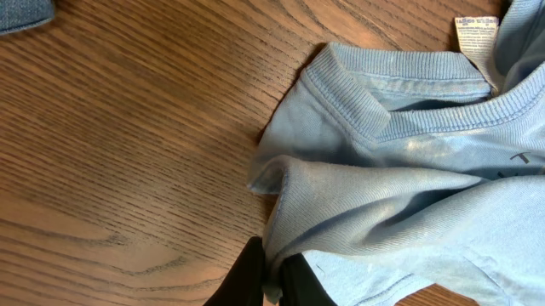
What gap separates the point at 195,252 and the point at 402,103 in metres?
0.146

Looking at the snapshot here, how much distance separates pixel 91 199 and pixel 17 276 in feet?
0.207

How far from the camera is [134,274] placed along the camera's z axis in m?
0.162

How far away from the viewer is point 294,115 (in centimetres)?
14.7

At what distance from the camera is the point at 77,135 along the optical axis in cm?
13.7

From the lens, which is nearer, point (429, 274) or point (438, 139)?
point (438, 139)

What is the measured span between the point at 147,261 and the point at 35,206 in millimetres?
65

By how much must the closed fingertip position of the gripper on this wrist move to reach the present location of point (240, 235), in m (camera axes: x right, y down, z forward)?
(-0.019, 0.015, 0.069)

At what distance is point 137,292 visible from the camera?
0.542 ft

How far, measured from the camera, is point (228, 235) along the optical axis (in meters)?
0.163

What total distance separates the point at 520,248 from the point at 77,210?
270 mm

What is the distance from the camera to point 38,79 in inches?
5.06

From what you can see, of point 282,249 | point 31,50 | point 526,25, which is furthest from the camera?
point 526,25

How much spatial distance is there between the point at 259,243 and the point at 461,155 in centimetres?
13.7

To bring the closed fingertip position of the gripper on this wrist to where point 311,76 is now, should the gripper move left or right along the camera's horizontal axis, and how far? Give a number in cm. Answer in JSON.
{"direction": "right", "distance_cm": 2.0}

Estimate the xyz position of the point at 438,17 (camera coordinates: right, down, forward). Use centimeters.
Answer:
(8.8, -7.3, 14.6)

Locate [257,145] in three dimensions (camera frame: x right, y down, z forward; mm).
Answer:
(-9, -4, 151)

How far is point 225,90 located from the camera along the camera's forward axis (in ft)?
0.464

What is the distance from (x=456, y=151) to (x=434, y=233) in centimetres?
4.8

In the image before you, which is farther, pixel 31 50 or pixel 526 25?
pixel 526 25

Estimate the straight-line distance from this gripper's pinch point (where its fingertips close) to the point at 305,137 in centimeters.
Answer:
7.2

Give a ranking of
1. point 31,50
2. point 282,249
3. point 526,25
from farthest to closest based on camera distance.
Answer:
point 526,25, point 31,50, point 282,249

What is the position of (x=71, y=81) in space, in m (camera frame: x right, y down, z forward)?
(-0.096, -0.035, 0.131)

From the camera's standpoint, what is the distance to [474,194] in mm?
157

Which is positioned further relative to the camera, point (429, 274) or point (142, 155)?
point (429, 274)

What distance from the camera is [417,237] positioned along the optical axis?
0.493ft

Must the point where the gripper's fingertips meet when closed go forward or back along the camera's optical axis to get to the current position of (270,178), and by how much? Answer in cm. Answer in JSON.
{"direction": "forward", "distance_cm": 5.6}
